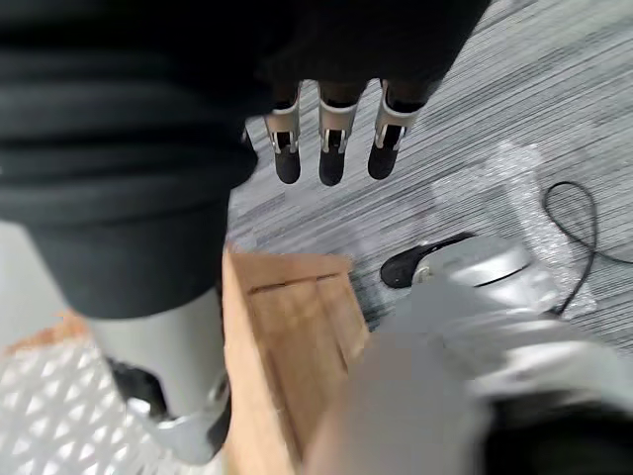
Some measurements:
Distance of pixel (276, 438) from camera < 100 millimeters? (yes/no)
no
How much distance separates the camera from pixel (453, 311)? Roughly is fine.
173 millimeters
depth of pixel (401, 57)
Roughly is fine.
65 millimeters
What is the Euclidean distance between pixel (276, 438) and pixel (401, 57)? Roughly is fine.
247 millimeters
Depth reading at pixel (368, 63)? Roughly is fine.
65 millimeters
how far away is pixel (316, 250) from pixel (453, 311)
Roughly is fine.
565 millimeters
